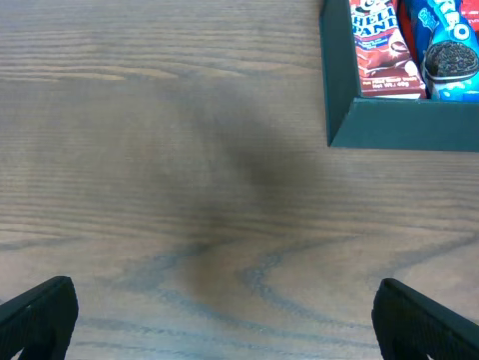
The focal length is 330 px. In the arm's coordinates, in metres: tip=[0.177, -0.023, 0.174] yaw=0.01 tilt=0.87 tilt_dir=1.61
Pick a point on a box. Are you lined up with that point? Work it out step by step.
Box: pixel (371, 123)
Spot straight below the gripper: (228, 313)
Error right in the image ≈ 0.126 m
Error up in the image ≈ 0.152 m
Image right, in the arm's axes = (cos(yaw), sin(yaw)) = (cos(0.01), sin(0.01)) = (1.000, 0.010)
Image up, in the arm's axes = (-sin(yaw), cos(yaw)) = (-0.010, 1.000)
Move = error right · image right + error up · image up = 0.126 · (1.000, 0.010) + 0.152 · (-0.010, 1.000) = (0.124, 0.153) m
New position = tip + move = (0.177, -0.023) + (0.124, 0.153) = (0.301, 0.130) m
Length of the move = √(0.124² + 0.153²) = 0.197 m
Lined up (within 0.02 m)? 0.197 ≥ 0.02, so no
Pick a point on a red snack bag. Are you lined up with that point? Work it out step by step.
Red snack bag: pixel (389, 73)
Spot straight below the gripper: (228, 313)
Error right in the image ≈ 0.145 m
Error up in the image ≈ 0.197 m
Image right, in the arm's axes = (cos(yaw), sin(yaw)) = (cos(0.01), sin(0.01)) = (1.000, 0.010)
Image up, in the arm's axes = (-sin(yaw), cos(yaw)) = (-0.010, 1.000)
Move = error right · image right + error up · image up = 0.145 · (1.000, 0.010) + 0.197 · (-0.010, 1.000) = (0.143, 0.198) m
New position = tip + move = (0.177, -0.023) + (0.143, 0.198) = (0.320, 0.175) m
Length of the move = √(0.143² + 0.198²) = 0.244 m
Lined up (within 0.02 m)? 0.244 ≥ 0.02, so no
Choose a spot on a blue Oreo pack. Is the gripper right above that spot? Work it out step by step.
Blue Oreo pack: pixel (446, 43)
Spot straight below the gripper: (228, 313)
Error right in the image ≈ 0.185 m
Error up in the image ≈ 0.207 m
Image right, in the arm's axes = (cos(yaw), sin(yaw)) = (cos(0.01), sin(0.01)) = (1.000, 0.010)
Image up, in the arm's axes = (-sin(yaw), cos(yaw)) = (-0.010, 1.000)
Move = error right · image right + error up · image up = 0.185 · (1.000, 0.010) + 0.207 · (-0.010, 1.000) = (0.183, 0.209) m
New position = tip + move = (0.177, -0.023) + (0.183, 0.209) = (0.360, 0.186) m
Length of the move = √(0.183² + 0.209²) = 0.278 m
Lined up (within 0.02 m)? 0.278 ≥ 0.02, so no
